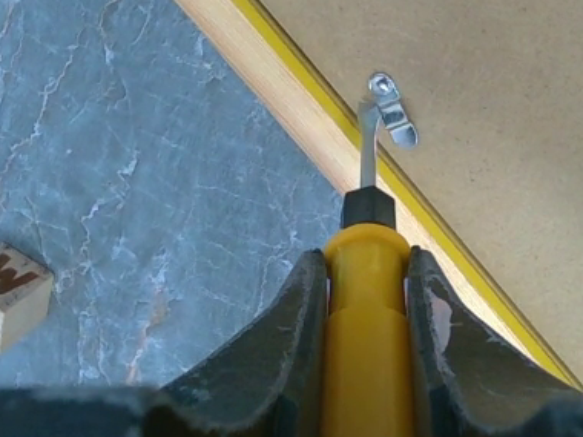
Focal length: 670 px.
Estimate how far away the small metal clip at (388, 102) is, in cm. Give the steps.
Actual span ~ 2.4 cm
Opposite edges: (375, 74), (409, 147)
Span in pixels = sqrt((409 - 375)**2 + (147 - 74)**2) = 81 px
Distance from the camera = focal length * actual span / span in pixels = 670 * 2.4 / 81 = 19.9 cm
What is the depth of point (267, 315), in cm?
10.2
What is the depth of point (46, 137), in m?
0.258
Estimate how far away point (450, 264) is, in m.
0.201
